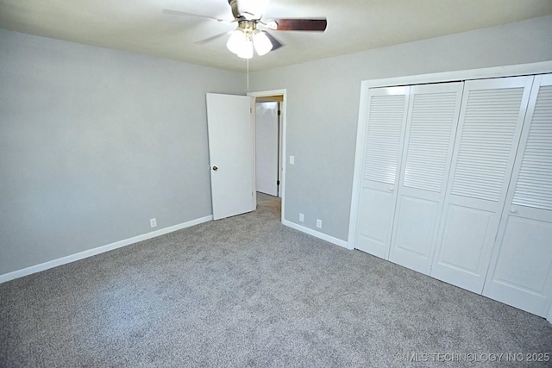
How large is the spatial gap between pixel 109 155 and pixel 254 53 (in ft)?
6.74

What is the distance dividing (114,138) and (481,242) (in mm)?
3981

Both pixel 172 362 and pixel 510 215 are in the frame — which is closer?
pixel 172 362

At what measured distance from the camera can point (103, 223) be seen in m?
2.96

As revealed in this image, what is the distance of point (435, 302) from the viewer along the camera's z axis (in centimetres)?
223

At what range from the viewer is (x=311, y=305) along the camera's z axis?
219cm

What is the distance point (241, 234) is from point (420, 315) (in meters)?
2.28

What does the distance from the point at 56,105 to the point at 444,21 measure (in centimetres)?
356

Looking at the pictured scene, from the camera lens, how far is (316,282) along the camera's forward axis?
2.51 m

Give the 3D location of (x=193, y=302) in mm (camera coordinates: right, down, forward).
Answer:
(-735, 1063, 2203)

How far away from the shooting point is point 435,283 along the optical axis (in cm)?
250

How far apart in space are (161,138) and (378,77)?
2736 mm

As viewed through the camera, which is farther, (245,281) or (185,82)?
(185,82)

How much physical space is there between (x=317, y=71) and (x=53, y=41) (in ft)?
9.05

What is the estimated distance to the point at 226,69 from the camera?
373 cm

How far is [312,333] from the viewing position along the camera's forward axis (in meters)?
1.89

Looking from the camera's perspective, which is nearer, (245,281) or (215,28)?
(215,28)

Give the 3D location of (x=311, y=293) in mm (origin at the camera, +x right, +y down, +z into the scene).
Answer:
(340, 1040, 2344)

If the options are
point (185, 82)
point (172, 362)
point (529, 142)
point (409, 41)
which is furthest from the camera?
point (185, 82)

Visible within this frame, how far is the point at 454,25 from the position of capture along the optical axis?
191 cm

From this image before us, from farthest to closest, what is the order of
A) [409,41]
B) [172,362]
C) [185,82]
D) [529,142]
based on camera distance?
1. [185,82]
2. [409,41]
3. [529,142]
4. [172,362]

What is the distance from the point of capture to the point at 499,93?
2014mm

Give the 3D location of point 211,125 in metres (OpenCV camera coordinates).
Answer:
(-0.96, -0.88, 3.70)
